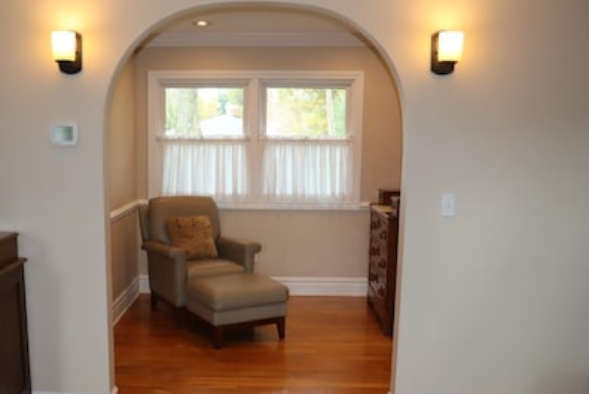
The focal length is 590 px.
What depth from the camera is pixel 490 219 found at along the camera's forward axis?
302 centimetres

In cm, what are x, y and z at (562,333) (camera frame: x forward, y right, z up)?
(312, 136, -71)

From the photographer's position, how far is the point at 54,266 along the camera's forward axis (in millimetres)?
2903

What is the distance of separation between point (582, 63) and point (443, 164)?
79 cm

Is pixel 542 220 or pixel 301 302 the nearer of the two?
pixel 542 220

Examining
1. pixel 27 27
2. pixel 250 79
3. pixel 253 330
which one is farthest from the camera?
pixel 250 79

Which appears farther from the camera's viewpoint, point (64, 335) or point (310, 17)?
point (310, 17)

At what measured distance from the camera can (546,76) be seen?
2.98 m

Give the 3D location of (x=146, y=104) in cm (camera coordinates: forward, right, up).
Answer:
(541, -138, 85)

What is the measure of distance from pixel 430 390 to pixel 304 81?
3234mm

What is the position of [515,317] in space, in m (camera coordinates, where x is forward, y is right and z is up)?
(3.09, 1.12, -0.62)

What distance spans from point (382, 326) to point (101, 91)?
295 cm

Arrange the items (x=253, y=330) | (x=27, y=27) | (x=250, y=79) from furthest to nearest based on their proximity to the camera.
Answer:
(x=250, y=79) > (x=253, y=330) > (x=27, y=27)

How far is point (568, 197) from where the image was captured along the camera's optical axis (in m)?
3.04

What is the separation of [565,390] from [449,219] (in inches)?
43.6

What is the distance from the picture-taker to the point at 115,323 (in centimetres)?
462

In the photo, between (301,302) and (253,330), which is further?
(301,302)

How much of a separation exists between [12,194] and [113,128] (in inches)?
74.7

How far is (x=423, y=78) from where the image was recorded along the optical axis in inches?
115

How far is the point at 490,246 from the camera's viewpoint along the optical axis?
3.04 m

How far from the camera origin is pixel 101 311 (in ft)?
9.67

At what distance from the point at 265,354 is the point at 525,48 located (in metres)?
2.50

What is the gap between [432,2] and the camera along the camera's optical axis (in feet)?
9.53
